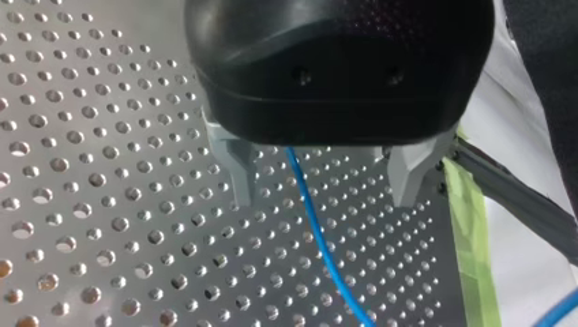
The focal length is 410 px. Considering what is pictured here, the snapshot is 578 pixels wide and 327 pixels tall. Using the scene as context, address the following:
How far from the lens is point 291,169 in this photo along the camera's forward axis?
31.5cm

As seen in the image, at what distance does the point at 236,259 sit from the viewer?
0.255m

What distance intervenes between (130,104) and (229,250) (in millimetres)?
113

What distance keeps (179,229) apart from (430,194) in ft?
0.848

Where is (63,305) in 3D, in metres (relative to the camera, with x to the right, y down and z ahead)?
(-0.107, 0.060, 0.194)

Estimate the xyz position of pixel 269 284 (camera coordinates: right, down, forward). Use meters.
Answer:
(-0.015, 0.068, 0.260)

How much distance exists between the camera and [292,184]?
1.016ft

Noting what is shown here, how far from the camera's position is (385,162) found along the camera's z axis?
388 mm

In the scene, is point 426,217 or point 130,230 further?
point 426,217

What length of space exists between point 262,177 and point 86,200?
0.379ft

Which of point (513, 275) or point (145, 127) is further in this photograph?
point (513, 275)

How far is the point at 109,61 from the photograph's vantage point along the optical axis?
0.269m

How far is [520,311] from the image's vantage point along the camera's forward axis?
1.314 ft

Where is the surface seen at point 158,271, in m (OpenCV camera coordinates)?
(-0.073, 0.052, 0.226)

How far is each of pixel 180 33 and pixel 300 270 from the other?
0.198 m

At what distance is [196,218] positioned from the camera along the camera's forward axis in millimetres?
252

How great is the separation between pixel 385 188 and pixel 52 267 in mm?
263

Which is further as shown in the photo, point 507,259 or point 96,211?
point 507,259

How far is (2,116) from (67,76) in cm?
4.7

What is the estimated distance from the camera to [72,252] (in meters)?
0.206

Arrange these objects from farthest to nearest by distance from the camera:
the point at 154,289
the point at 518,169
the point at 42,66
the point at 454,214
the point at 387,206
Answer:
the point at 518,169 → the point at 454,214 → the point at 387,206 → the point at 42,66 → the point at 154,289

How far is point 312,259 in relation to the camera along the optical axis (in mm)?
288

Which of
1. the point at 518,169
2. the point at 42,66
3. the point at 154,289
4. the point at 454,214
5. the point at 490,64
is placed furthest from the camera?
the point at 490,64
